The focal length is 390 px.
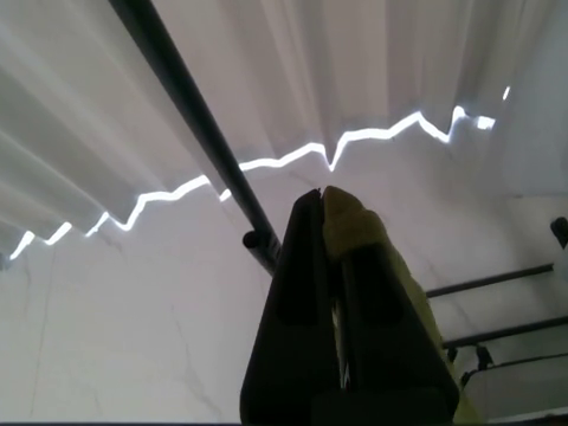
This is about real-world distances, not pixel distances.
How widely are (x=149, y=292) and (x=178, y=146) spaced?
1.679ft

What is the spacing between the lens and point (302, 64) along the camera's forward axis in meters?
1.01

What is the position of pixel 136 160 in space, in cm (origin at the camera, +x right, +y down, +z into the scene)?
(-49.9, -17.8, 129.7)

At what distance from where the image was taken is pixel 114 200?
1377 mm

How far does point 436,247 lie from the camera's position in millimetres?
1156

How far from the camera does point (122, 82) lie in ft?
3.17

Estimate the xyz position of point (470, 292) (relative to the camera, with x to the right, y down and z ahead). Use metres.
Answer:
(0.528, 0.227, 1.073)

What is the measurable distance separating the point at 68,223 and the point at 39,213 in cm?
11.5

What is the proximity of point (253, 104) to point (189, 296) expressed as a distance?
2.147ft

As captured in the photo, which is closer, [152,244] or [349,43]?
[349,43]

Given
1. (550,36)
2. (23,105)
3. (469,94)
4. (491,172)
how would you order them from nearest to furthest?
(550,36)
(491,172)
(23,105)
(469,94)

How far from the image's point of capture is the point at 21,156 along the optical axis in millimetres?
1112

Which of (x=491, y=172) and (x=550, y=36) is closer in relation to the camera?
(x=550, y=36)

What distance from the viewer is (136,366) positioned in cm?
120.8

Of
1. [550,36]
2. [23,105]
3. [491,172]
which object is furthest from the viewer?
[23,105]

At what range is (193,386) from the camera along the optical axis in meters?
1.14

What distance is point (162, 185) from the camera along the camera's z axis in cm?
143.7

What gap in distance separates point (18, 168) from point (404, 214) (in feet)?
3.93

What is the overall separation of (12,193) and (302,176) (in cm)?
96.2

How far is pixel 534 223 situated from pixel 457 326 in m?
0.40

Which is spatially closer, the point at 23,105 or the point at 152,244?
the point at 23,105

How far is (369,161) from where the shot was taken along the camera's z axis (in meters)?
1.34

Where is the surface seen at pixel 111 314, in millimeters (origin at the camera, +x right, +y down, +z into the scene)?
(-590, 347, 1309)
